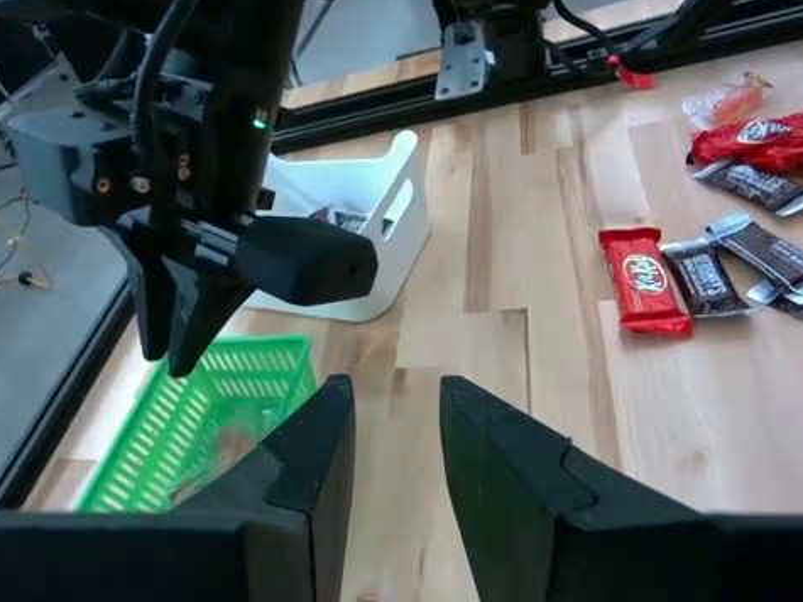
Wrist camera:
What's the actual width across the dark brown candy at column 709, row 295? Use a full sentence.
The width of the dark brown candy at column 709, row 295 is 2.9cm.
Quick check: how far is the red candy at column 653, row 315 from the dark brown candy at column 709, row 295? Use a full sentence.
The direct distance between the red candy at column 653, row 315 and the dark brown candy at column 709, row 295 works out to 3.3cm.
